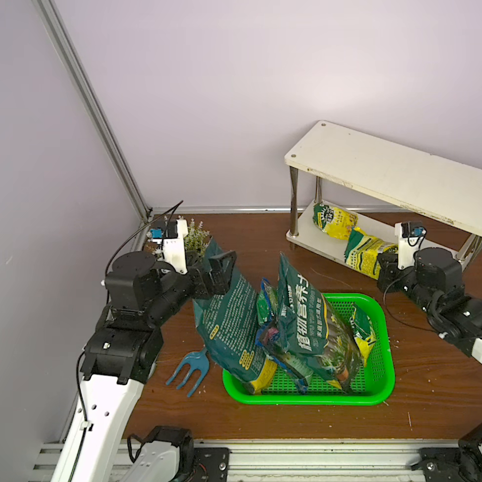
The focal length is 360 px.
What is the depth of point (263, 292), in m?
0.780
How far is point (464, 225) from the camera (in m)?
0.724
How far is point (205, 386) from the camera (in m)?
0.860
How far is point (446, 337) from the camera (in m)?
0.562
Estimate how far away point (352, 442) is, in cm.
80.1
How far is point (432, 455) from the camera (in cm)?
75.9
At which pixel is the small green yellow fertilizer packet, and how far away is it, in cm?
(363, 326), 84.9 cm
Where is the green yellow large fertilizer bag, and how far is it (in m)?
(309, 325), 0.726 m
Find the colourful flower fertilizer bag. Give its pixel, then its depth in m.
(268, 308), 0.782 m
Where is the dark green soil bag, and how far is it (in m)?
(229, 321), 0.726 m
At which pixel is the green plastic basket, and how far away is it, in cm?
(281, 387), 85.4 cm
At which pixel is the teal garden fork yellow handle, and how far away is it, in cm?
(192, 360), 89.0 cm
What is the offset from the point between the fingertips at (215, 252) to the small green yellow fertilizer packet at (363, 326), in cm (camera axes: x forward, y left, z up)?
16.0, -31.7, -18.1
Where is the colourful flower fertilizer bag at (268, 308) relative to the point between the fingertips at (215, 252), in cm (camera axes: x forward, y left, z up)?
9.3, -9.5, -12.6
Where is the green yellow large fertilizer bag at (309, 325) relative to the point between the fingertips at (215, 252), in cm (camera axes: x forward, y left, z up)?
3.7, -18.4, -14.9
